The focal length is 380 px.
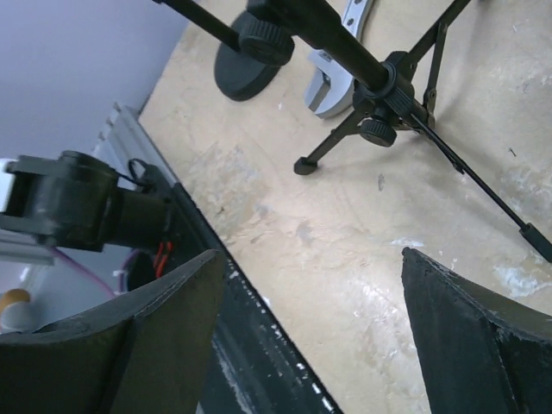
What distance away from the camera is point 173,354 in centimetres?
9.7

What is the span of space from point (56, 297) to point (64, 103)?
312mm

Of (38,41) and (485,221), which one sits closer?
(485,221)

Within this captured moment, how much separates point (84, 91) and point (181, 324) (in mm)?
620

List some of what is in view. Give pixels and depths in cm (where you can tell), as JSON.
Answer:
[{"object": "tripod", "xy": [389, 95], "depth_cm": 20.0}, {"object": "silver wrench", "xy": [333, 73]}]

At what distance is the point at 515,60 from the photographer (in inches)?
8.65

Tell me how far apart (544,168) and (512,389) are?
0.582 feet

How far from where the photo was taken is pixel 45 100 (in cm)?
60.0

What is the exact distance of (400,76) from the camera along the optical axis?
202 mm

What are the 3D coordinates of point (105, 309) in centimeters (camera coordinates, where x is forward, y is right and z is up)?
(9.0, -3.9, -2.4)

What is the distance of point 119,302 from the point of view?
0.311 feet

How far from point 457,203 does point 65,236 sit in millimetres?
321

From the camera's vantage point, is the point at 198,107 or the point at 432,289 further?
the point at 198,107

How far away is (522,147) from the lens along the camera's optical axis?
0.206 meters

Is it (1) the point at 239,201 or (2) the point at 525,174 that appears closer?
(2) the point at 525,174

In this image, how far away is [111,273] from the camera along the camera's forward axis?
528 mm

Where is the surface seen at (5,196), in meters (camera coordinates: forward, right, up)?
(0.343, -0.231, 0.009)

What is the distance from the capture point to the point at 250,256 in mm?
351
